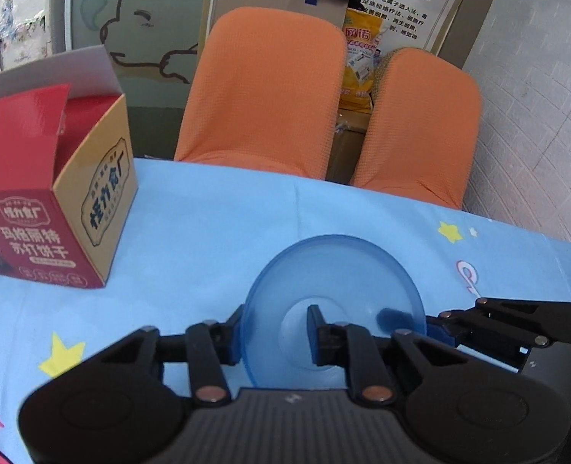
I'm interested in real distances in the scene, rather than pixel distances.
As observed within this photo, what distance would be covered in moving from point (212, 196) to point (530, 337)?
0.282m

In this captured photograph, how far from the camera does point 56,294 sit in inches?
6.94

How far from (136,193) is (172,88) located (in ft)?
3.661

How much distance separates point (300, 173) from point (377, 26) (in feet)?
2.381

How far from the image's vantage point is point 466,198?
2.997ft

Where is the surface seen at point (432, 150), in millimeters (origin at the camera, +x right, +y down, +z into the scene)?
(427, -242, 727)

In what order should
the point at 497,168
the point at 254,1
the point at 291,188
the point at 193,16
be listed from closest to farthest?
the point at 291,188 < the point at 254,1 < the point at 497,168 < the point at 193,16

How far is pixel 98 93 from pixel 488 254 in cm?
47.0

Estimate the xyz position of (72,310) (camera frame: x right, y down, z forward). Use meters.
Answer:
(-0.172, 0.060, 0.173)

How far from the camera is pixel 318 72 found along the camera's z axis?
1.914 feet

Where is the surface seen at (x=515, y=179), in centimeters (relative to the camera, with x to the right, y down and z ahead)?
(72.4, -17.6, 66.8)

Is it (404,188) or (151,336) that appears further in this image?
(404,188)

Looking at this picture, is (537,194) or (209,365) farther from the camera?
(537,194)

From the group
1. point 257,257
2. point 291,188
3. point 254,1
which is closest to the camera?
point 257,257

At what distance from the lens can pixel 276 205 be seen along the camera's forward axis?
0.938 feet

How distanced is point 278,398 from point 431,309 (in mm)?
233

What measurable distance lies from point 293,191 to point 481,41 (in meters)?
1.184

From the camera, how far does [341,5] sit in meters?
0.683

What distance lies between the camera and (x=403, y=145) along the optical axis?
0.716 metres

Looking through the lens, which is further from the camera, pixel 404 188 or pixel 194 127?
pixel 404 188

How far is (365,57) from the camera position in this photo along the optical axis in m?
0.865

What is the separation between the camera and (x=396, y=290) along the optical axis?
14.9cm

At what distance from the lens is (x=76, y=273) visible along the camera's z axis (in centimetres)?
17.1
